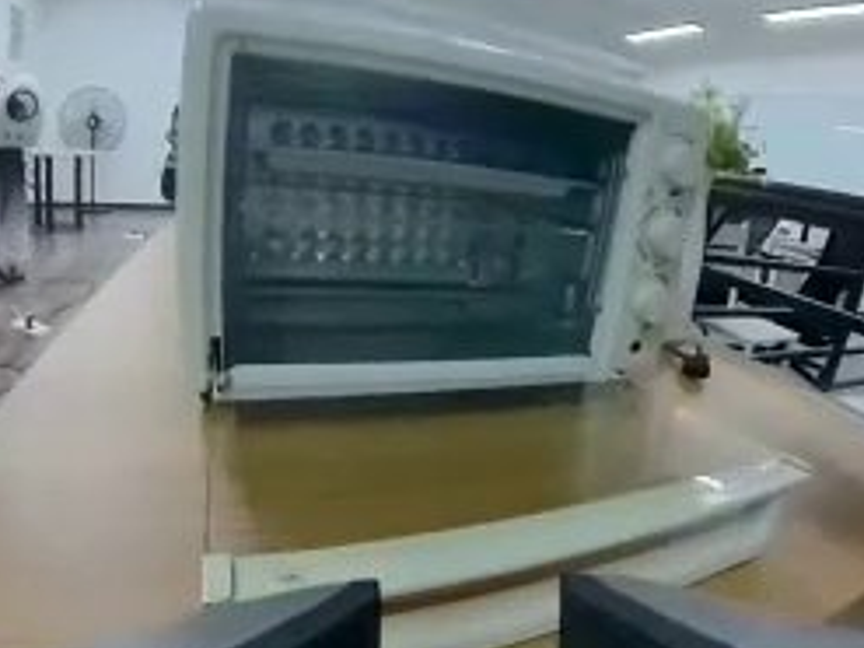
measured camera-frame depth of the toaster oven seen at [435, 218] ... 40.1 cm
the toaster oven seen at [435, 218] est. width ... 25.2 cm
